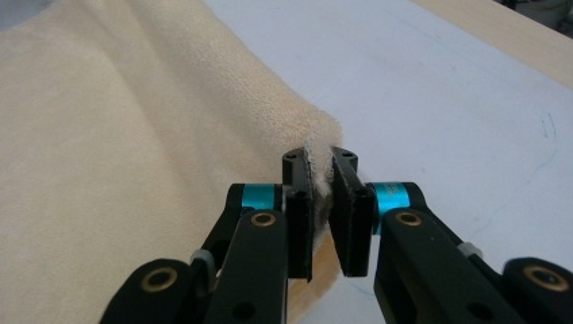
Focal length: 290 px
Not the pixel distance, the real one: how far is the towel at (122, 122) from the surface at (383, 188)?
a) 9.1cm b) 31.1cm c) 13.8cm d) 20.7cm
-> d
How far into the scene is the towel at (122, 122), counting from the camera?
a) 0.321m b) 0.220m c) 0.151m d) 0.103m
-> b
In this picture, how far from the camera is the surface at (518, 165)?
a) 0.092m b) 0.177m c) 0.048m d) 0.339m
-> b
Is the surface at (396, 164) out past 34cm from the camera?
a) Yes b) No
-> b
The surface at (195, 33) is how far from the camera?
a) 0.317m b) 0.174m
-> b
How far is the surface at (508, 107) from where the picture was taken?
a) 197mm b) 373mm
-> a
